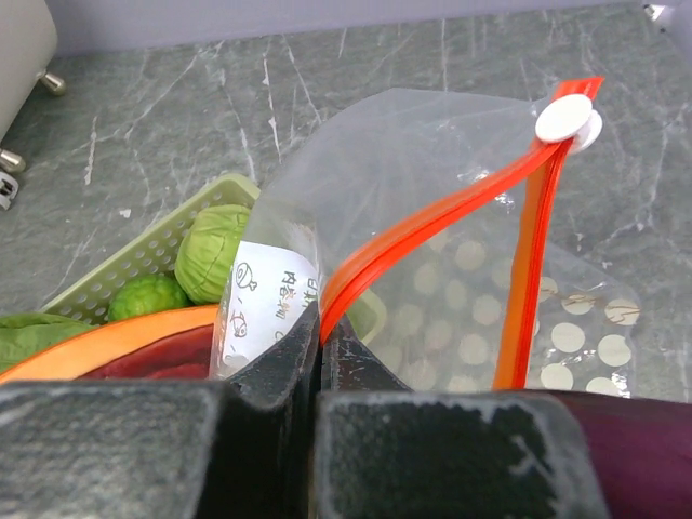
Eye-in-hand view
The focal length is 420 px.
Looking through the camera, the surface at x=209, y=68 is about 0.572 m away.
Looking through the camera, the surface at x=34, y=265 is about 0.445 m away.
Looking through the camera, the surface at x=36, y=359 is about 0.281 m away.
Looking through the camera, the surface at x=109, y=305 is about 0.374 m away.
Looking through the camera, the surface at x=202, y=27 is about 0.580 m away.
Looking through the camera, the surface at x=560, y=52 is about 0.609 m away.
